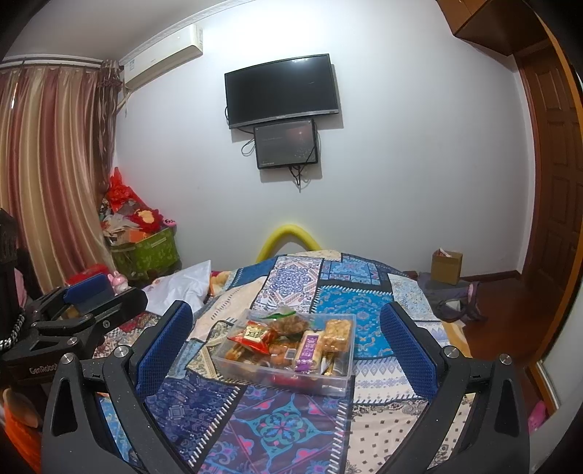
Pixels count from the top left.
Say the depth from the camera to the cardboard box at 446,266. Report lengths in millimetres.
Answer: Approx. 1093 millimetres
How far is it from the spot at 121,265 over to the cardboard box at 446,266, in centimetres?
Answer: Approx. 227 centimetres
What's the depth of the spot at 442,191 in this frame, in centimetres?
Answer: Approx. 122 centimetres
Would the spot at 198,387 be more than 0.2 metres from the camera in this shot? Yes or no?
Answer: Yes
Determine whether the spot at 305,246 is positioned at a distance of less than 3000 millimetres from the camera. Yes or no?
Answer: Yes
